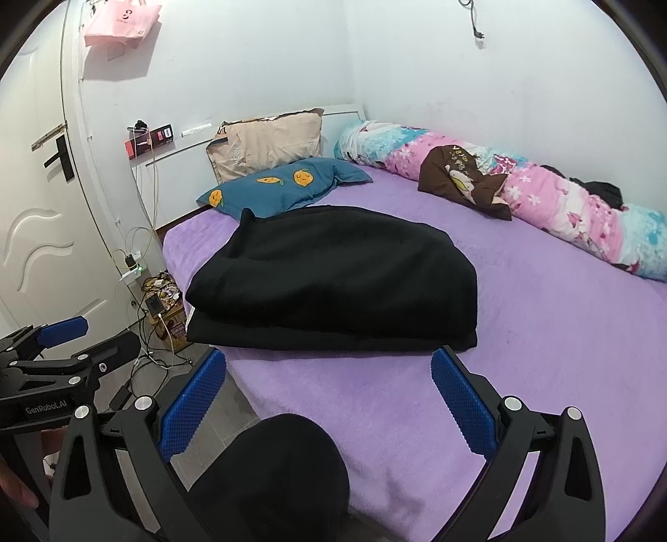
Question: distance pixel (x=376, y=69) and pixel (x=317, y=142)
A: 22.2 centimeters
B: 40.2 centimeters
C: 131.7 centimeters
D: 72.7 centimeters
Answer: D

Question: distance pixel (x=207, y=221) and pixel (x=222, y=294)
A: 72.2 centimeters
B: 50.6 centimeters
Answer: A

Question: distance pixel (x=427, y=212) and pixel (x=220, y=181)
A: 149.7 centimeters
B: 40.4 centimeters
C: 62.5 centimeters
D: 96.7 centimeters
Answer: D

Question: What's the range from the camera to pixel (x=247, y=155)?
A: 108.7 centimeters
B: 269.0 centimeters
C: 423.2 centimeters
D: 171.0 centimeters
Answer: A

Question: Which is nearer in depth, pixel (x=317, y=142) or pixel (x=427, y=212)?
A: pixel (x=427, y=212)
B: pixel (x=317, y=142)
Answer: A

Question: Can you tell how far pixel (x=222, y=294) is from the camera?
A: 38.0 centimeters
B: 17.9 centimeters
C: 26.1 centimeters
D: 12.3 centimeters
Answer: A

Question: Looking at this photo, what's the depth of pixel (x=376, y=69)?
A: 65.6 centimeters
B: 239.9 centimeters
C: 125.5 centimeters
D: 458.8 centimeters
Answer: C

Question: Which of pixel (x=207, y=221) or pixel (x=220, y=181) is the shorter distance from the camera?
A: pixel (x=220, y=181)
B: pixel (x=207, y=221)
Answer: B

